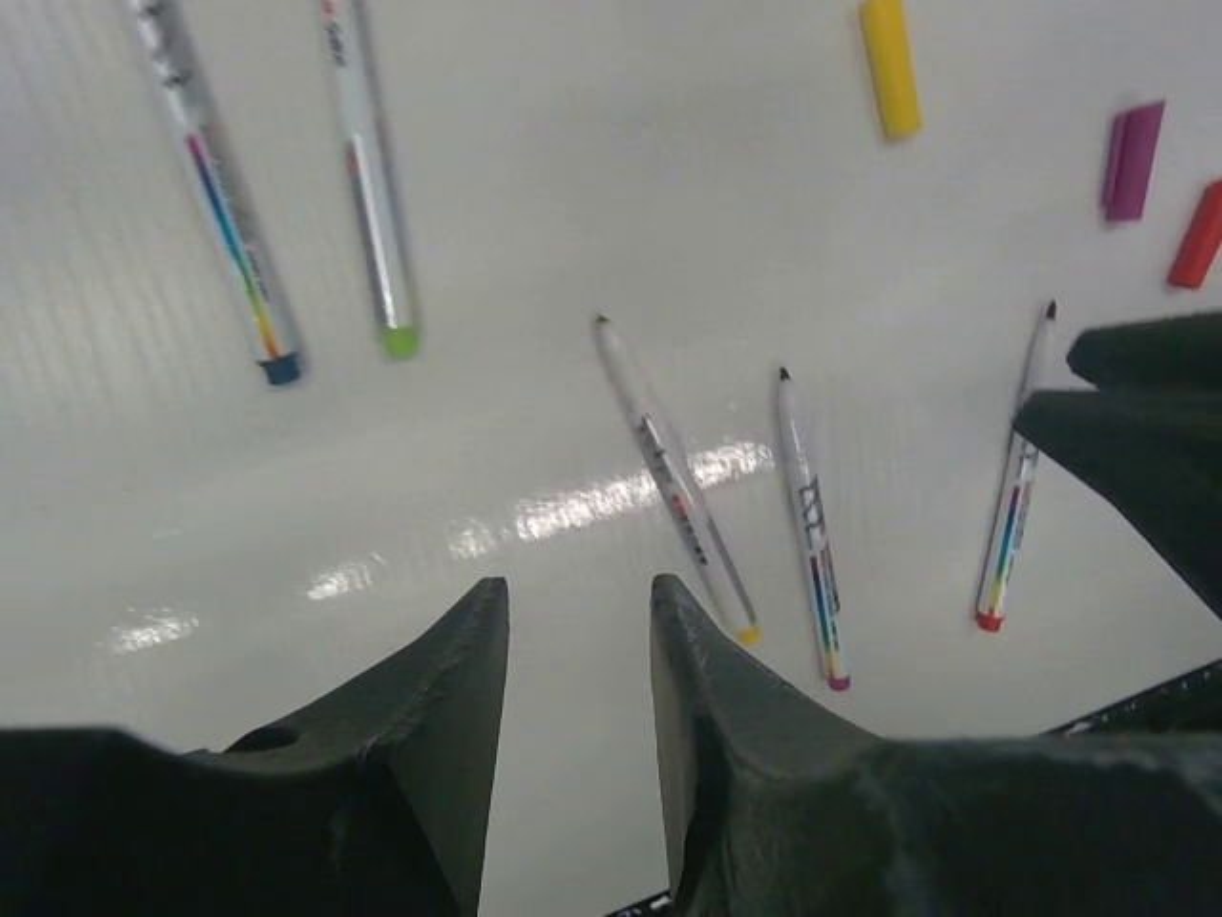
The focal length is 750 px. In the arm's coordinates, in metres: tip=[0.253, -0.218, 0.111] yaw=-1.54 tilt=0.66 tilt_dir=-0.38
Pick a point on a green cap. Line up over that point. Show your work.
Green cap: at (401, 342)
Going straight down, the gripper lands at: (502, 477)
Gap right in the image ≈ -0.029 m
Gap up in the image ≈ 0.043 m
Image right, in the arm's axes = (cos(yaw), sin(yaw)) = (cos(-1.54), sin(-1.54)) = (0.031, -1.000)
Image up, in the arm's axes = (-sin(yaw), cos(yaw)) = (1.000, 0.031)
Move = gap right × image right + gap up × image up = -0.029 × (0.031, -1.000) + 0.043 × (1.000, 0.031) = (0.042, 0.030) m
Goal = tip + move = (0.253, -0.218) + (0.042, 0.030) = (0.295, -0.188) m
Length of the move = √(0.042² + 0.030²) = 0.052 m
Lined up already (within 0.02 m)? 0.052 ≥ 0.02, so no
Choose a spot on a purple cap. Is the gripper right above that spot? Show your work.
Purple cap: at (1135, 128)
Going straight down, the gripper lands at: (502, 477)
Gap right in the image ≈ 0.229 m
Gap up in the image ≈ 0.116 m
Image right, in the arm's axes = (cos(yaw), sin(yaw)) = (cos(-1.54), sin(-1.54)) = (0.031, -1.000)
Image up, in the arm's axes = (-sin(yaw), cos(yaw)) = (1.000, 0.031)
Move = gap right × image right + gap up × image up = 0.229 × (0.031, -1.000) + 0.116 × (1.000, 0.031) = (0.123, -0.225) m
Goal = tip + move = (0.253, -0.218) + (0.123, -0.225) = (0.376, -0.443) m
Length of the move = √(0.123² + (-0.225)²) = 0.256 m
Lined up (within 0.02 m)? 0.256 ≥ 0.02, so no
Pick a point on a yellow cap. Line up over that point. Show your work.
Yellow cap: at (892, 106)
Going straight down, the gripper lands at: (502, 477)
Gap right in the image ≈ 0.126 m
Gap up in the image ≈ 0.116 m
Image right, in the arm's axes = (cos(yaw), sin(yaw)) = (cos(-1.54), sin(-1.54)) = (0.031, -1.000)
Image up, in the arm's axes = (-sin(yaw), cos(yaw)) = (1.000, 0.031)
Move = gap right × image right + gap up × image up = 0.126 × (0.031, -1.000) + 0.116 × (1.000, 0.031) = (0.120, -0.122) m
Goal = tip + move = (0.253, -0.218) + (0.120, -0.122) = (0.373, -0.340) m
Length of the move = √(0.120² + (-0.122)²) = 0.171 m
Lined up already (within 0.02 m)? 0.171 ≥ 0.02, so no
